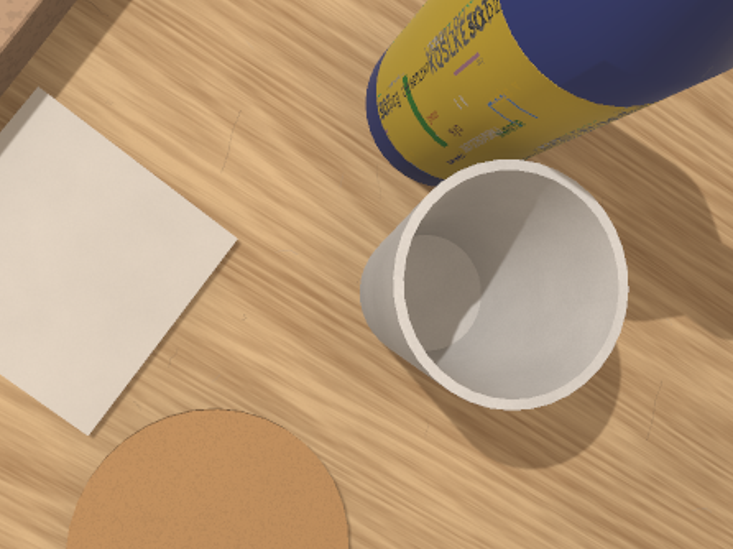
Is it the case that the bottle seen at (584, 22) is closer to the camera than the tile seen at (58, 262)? Yes.
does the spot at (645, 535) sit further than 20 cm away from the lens Yes.
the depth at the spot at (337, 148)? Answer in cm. 29.2 cm.
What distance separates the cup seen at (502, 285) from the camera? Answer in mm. 286 mm.
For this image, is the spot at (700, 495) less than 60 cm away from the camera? Yes.
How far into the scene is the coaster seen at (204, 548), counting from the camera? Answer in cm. 26.8 cm.
